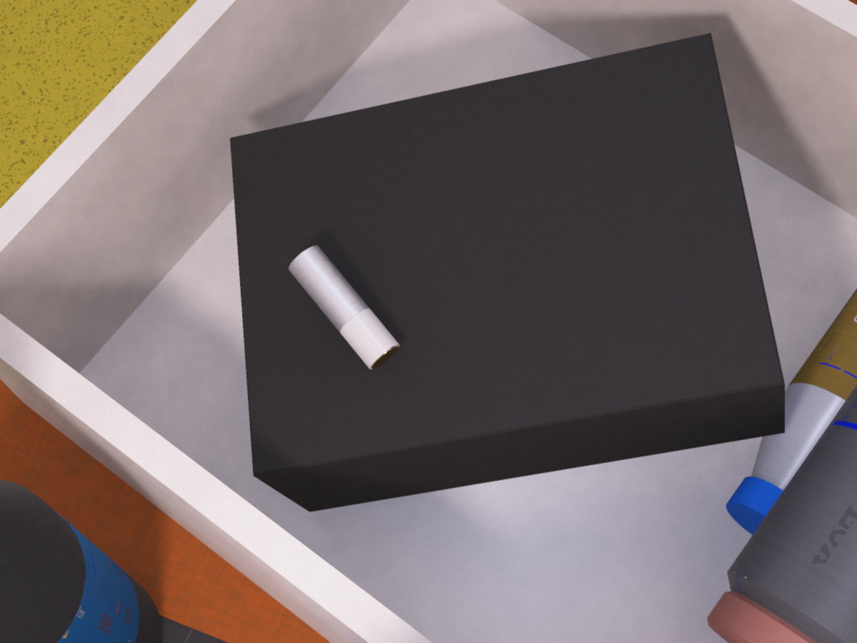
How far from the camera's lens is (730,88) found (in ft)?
2.02

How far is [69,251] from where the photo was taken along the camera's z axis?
559 mm

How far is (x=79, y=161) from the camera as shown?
53.1 centimetres

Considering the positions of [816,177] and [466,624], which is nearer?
[466,624]

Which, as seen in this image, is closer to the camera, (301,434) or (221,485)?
(221,485)

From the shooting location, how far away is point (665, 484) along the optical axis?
0.59m

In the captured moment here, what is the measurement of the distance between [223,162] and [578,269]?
18.2 centimetres

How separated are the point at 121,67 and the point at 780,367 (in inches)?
51.28

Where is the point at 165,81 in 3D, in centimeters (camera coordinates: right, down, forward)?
(-10.1, -9.2, 54.5)

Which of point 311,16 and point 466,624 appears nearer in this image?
point 466,624

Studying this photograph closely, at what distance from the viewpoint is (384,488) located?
57.2cm

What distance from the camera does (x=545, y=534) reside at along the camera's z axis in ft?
1.93

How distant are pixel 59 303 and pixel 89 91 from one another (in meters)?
1.14

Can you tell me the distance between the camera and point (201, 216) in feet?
2.09

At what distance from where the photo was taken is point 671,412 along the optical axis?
0.51 meters

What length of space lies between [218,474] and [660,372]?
203 mm

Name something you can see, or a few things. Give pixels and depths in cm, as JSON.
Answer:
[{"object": "battery", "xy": [343, 307], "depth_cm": 52.4}]

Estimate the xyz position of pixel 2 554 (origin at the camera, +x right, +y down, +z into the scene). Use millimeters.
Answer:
(-128, 70, 427)
